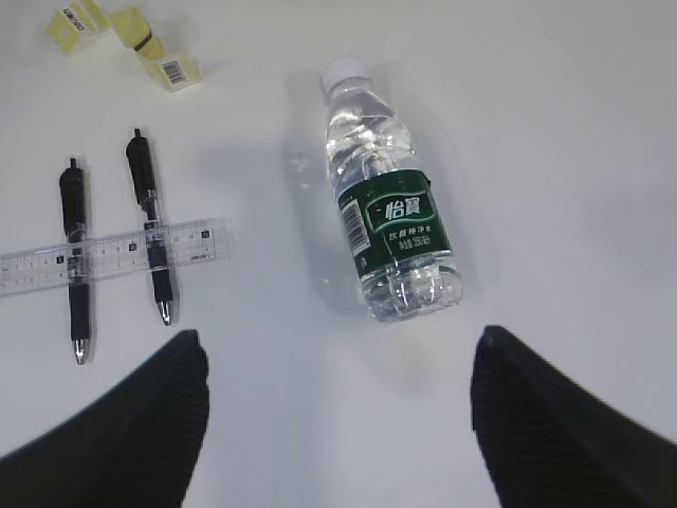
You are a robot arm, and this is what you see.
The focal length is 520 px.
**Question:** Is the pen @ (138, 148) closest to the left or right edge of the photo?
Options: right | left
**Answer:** left

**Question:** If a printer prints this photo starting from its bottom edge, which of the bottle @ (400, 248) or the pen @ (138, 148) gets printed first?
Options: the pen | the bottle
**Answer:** the bottle

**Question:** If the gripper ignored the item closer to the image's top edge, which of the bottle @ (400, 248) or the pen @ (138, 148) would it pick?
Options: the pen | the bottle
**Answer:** the bottle

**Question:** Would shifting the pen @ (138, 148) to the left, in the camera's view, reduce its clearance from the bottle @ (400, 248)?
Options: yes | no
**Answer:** no

